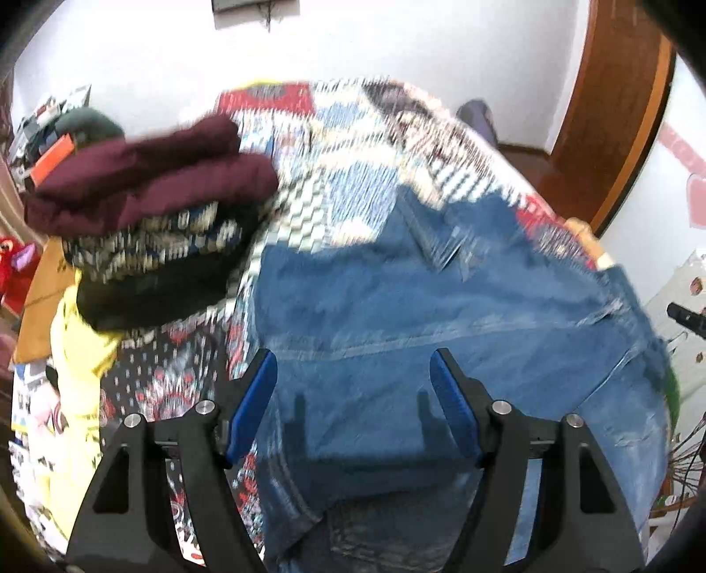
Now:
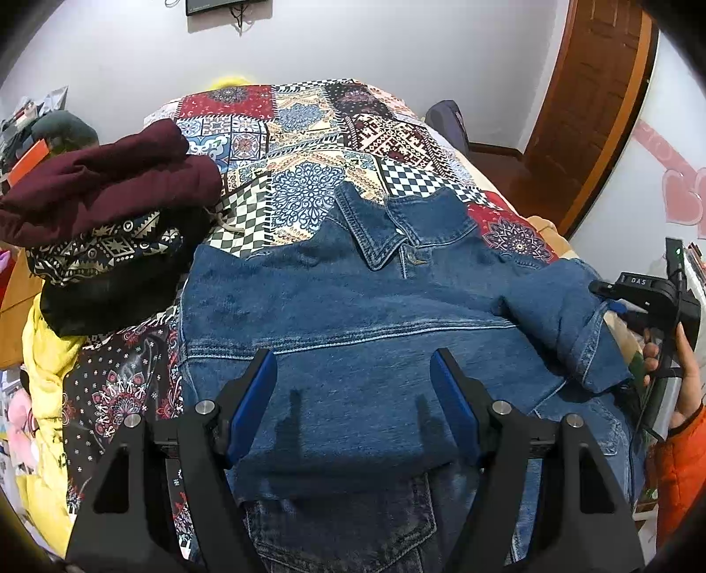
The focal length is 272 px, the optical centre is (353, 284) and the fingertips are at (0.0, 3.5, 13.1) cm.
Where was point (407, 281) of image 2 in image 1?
[468, 281]
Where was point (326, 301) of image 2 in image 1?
[400, 299]
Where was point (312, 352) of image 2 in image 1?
[395, 352]
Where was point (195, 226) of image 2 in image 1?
[248, 222]
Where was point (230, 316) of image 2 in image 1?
[308, 314]
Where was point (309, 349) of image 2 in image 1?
[391, 349]
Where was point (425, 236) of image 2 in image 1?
[480, 238]
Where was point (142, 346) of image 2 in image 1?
[193, 343]
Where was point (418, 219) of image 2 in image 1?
[474, 221]
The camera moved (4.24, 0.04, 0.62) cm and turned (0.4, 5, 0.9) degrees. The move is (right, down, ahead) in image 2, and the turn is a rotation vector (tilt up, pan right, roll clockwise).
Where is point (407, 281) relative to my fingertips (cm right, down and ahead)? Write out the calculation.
Same point in image 1: (468, 281)
Lens distortion: too large to triangulate
Estimated depth ≈ 26.1 cm
Right of the camera = (x − centre x) × depth ÷ focal length = (407 − 353) × 26.1 ÷ 272 = 5.2 cm
Down from the camera = (y − centre y) × depth ÷ focal length = (281 − 284) × 26.1 ÷ 272 = -0.3 cm
From the fingertips = (right, down, depth) − fingertips = (5.2, -0.3, 26.1) − (0.0, 3.5, 13.1) = (5.2, -3.8, 13.0) cm
Would the fingertips close on that exact spot? no
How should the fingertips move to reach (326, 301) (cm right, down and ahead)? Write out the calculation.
Same point in image 1: (400, 299)
Lens distortion: small
With the camera's turn undone = (400, 299) rotated by (-0.4, -5, -0.9) degrees = (376, 300)
Parallax in x = 376 − 326 = 50 px
Pixels from centre = 376 − 353 = 23 px
Depth = (focal length × move right − pixels from centre × move ahead) ÷ parallax = (272 × 4.24 − 23 × 0.62) ÷ 50 = (1153.28 − 14.26) ÷ 50 = 1139.02 ÷ 50 = 22.8 cm
Right of the camera = (x − centre x) × depth ÷ focal length = (326 − 353) × 22.8 ÷ 272 = -2.3 cm
Down from the camera = (y − centre y) × depth ÷ focal length = (301 − 284) × 22.8 ÷ 272 = 1.4 cm
From the fingertips = (right, down, depth) − fingertips = (-2.3, 1.4, 22.8) − (0.0, 3.5, 13.1) = (-2.3, -2.1, 9.7) cm
Would the fingertips close on that exact spot? no
